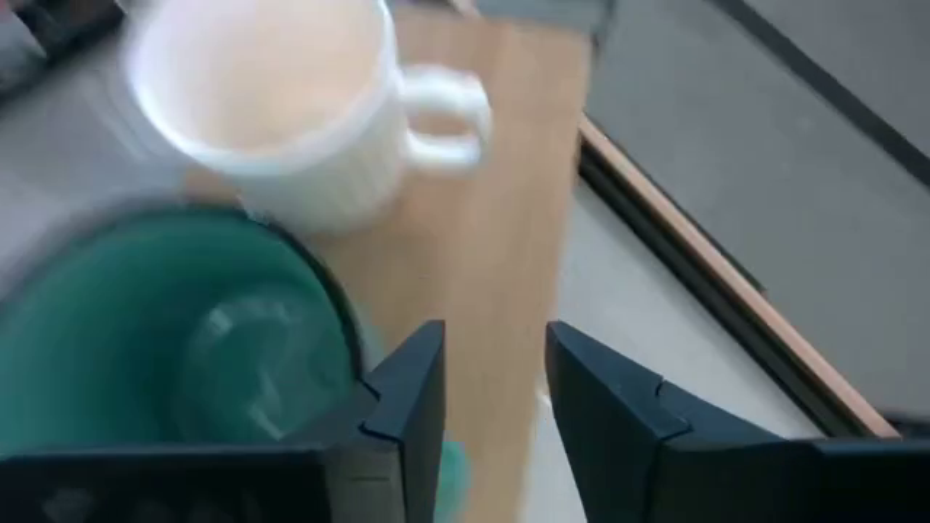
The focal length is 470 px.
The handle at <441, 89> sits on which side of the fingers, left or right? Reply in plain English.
Aligning the TCP with the handle at <441, 89> requires a shift to the left.

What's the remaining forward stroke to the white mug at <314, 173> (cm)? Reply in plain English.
Moving straight along its axis, the tool tip reaches the level of the white mug at <314, 173> after 6.0 centimeters.

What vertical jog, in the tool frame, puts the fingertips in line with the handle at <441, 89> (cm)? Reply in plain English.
For the arm to point straight at the handle at <441, 89>, its up/down shift in the end effector's frame is 5.4 centimeters up.

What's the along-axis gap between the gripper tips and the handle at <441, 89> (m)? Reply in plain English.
The forward distance from the fingertips along the approach axis to the handle at <441, 89> is 0.073 meters.

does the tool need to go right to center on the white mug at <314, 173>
no

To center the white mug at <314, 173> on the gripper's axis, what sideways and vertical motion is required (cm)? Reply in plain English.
In the gripper frame, pointing the fingers straight at the white mug at <314, 173> calls for a shift of 5.9 centimeters left and 2.8 centimeters up.

